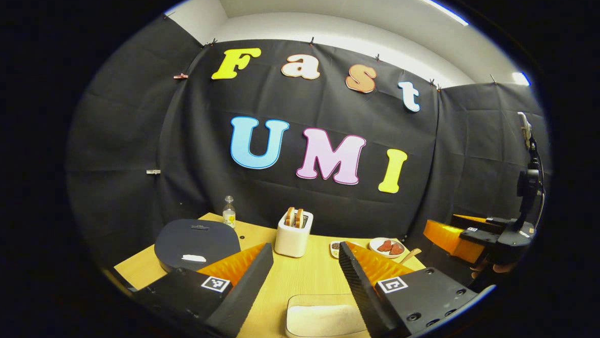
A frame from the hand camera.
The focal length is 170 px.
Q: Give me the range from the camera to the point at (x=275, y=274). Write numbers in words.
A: Forty-seven centimetres
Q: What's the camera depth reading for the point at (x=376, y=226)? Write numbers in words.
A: Ninety-one centimetres
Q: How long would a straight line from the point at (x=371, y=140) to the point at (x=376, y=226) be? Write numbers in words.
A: Sixty-one centimetres
